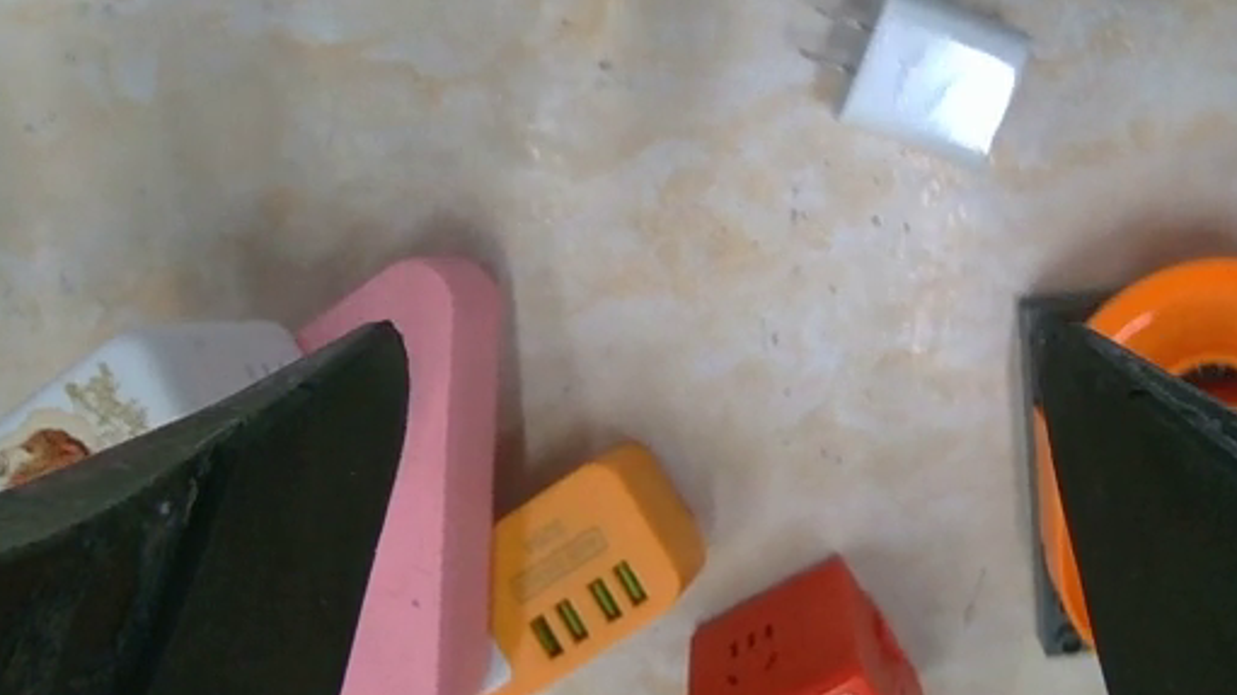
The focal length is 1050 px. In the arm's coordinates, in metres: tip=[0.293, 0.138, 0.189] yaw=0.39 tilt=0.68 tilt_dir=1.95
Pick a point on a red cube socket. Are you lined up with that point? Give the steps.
Red cube socket: pixel (807, 693)
Going straight down, the gripper lands at: (727, 152)
Error right in the image ≈ 0.024 m
Error up in the image ≈ -0.149 m
Image right, in the arm's axes = (cos(yaw), sin(yaw)) = (cos(0.39), sin(0.39)) = (0.925, 0.380)
Image up, in the arm's axes = (-sin(yaw), cos(yaw)) = (-0.380, 0.925)
Move = error right × image right + error up × image up = 0.024 × (0.925, 0.380) + (-0.149) × (-0.380, 0.925) = (0.079, -0.129) m
Goal = tip + move = (0.293, 0.138) + (0.079, -0.129) = (0.372, 0.009) m
Length of the move = √(0.079² + (-0.129)²) = 0.151 m
Lined up (within 0.02 m)? 0.151 ≥ 0.02, so no
